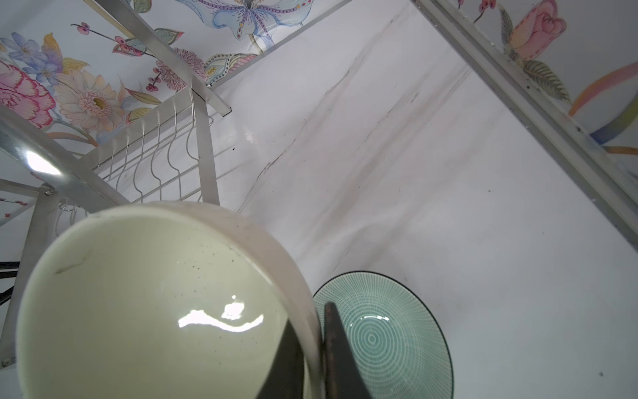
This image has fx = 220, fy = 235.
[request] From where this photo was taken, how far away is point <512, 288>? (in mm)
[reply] 195
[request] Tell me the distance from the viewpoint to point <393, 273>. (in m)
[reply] 0.232
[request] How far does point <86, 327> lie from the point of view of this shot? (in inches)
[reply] 3.8
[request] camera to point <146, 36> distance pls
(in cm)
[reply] 27.4
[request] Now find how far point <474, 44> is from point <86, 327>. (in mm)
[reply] 472
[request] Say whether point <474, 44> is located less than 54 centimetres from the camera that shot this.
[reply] yes
